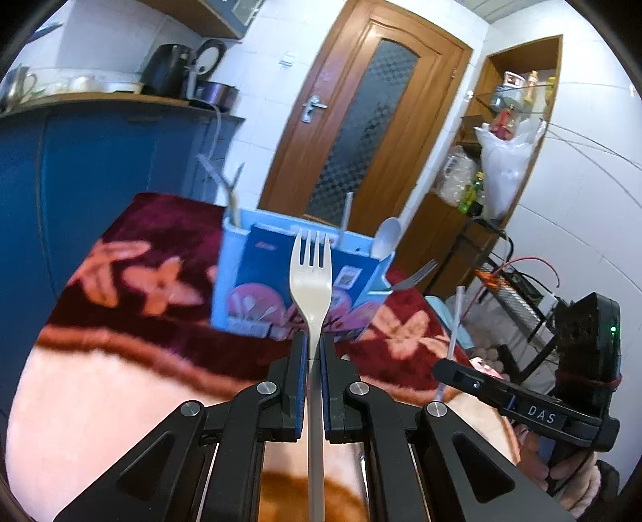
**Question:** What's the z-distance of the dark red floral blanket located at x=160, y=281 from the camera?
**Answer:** about 246mm

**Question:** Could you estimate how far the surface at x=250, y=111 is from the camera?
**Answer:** about 1215mm

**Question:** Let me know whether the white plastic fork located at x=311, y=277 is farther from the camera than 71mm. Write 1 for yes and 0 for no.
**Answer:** 1

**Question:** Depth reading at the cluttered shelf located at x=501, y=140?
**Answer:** about 523mm

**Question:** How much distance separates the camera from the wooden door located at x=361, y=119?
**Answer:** about 1219mm

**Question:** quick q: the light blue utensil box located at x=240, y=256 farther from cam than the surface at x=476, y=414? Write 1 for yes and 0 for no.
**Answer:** 0

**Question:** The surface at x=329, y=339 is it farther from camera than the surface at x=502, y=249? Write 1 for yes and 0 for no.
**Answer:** 0

